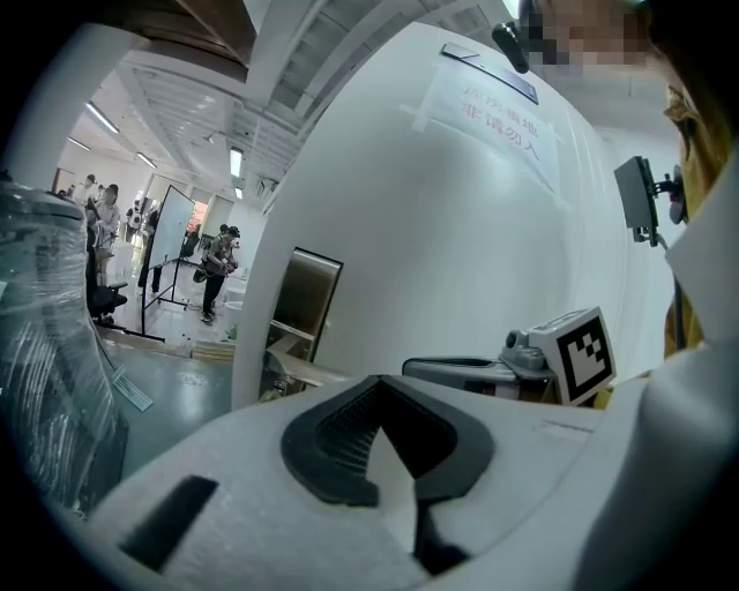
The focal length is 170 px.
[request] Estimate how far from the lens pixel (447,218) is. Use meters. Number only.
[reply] 0.214
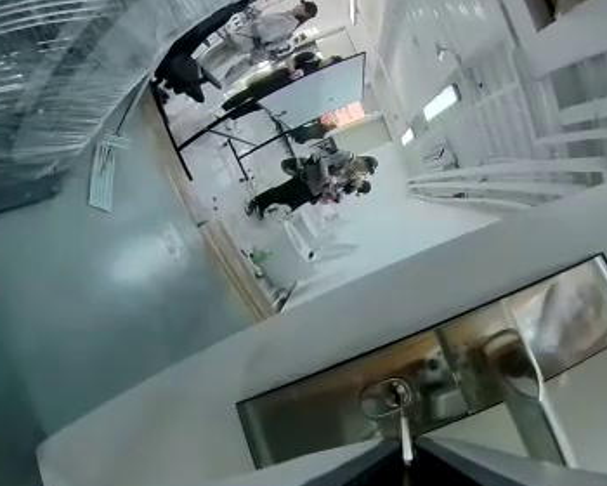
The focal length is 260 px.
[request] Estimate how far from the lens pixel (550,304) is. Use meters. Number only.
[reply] 0.121
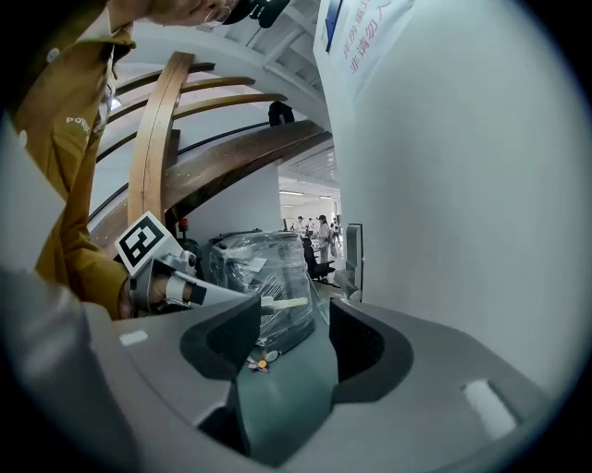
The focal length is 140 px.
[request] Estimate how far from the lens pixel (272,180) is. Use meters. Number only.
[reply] 2.553
